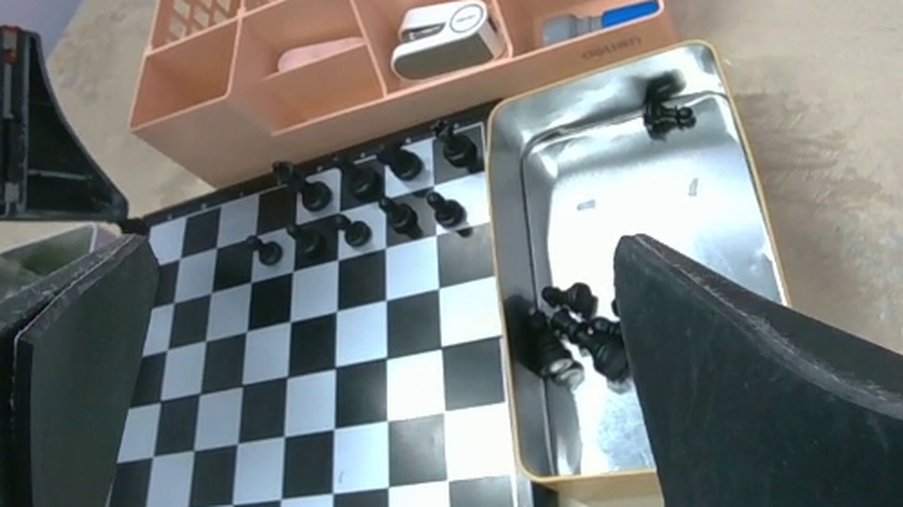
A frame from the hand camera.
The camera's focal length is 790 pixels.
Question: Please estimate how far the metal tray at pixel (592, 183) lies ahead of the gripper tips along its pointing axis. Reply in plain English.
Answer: Ignoring sideways offset, the metal tray at pixel (592, 183) is ahead of the fingertips along the gripper's axis by 171 millimetres.

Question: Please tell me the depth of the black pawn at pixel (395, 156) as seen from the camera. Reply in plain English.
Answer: The distance between the lens and the black pawn at pixel (395, 156) is 454 millimetres.

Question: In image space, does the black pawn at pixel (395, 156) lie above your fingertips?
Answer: Yes.

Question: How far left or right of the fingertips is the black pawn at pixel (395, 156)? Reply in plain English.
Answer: The lateral move that lines the hand up with the black pawn at pixel (395, 156) is 4 millimetres right.

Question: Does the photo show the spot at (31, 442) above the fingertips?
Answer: No.

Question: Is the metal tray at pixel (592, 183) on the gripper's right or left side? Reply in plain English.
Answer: To grasp the metal tray at pixel (592, 183), the jaws have to slide right.

